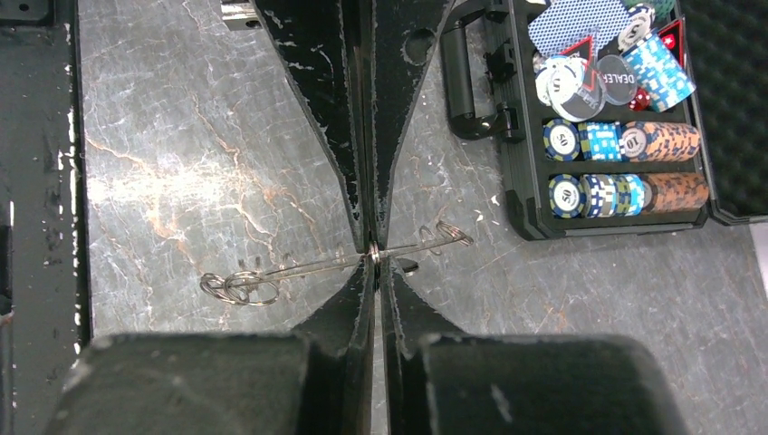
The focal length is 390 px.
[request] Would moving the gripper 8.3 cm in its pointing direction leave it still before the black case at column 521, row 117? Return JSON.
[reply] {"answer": true}
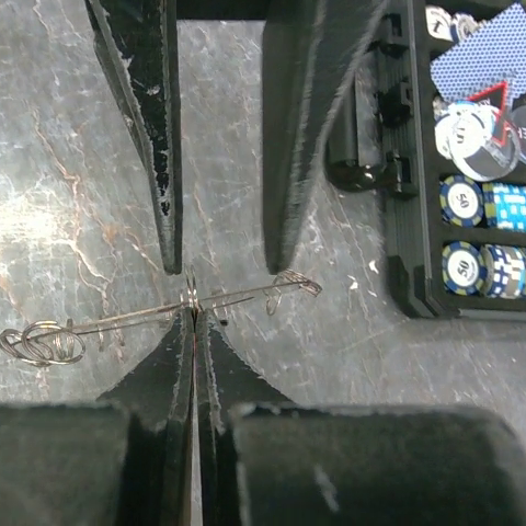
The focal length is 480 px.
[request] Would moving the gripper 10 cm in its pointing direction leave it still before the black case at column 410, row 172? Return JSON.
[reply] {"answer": true}
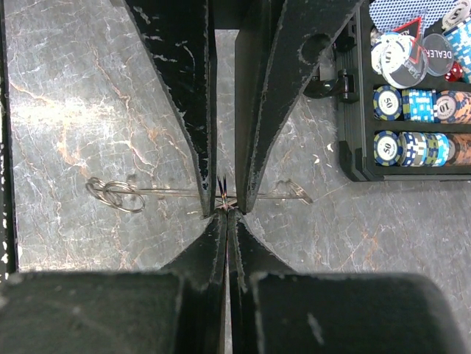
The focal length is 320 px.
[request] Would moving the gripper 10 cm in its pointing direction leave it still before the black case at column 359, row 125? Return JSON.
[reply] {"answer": true}
